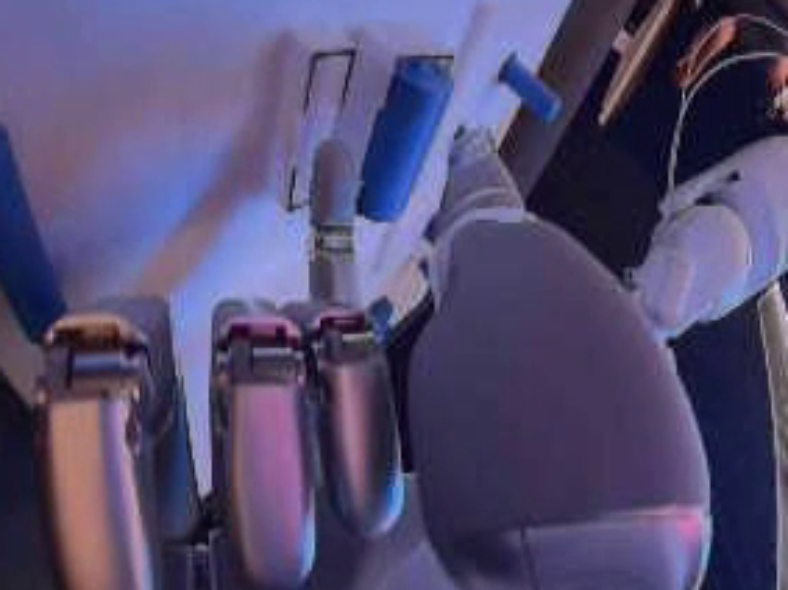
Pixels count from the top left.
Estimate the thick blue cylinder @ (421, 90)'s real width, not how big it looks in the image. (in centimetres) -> 2.2
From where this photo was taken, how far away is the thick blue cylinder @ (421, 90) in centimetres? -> 13.4
